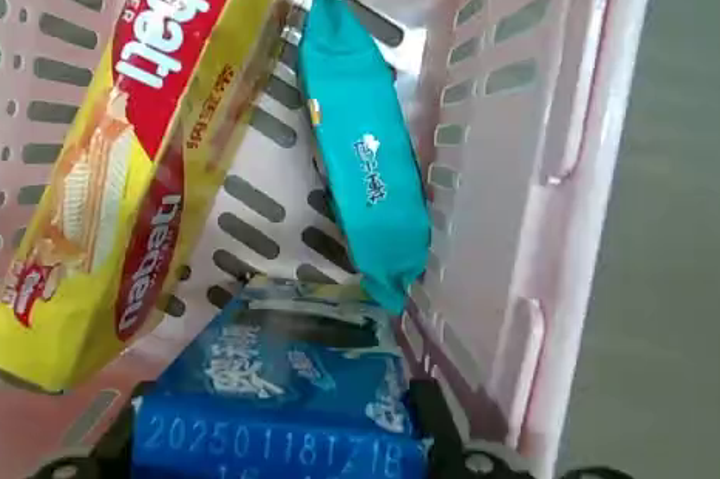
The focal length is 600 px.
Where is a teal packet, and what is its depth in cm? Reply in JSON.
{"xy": [362, 178], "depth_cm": 24.2}
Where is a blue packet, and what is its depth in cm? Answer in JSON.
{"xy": [277, 434], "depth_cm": 11.5}
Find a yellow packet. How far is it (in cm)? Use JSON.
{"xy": [159, 93], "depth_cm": 19.2}
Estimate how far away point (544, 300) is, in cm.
13.9
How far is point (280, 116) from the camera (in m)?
0.29
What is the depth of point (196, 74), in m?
0.20
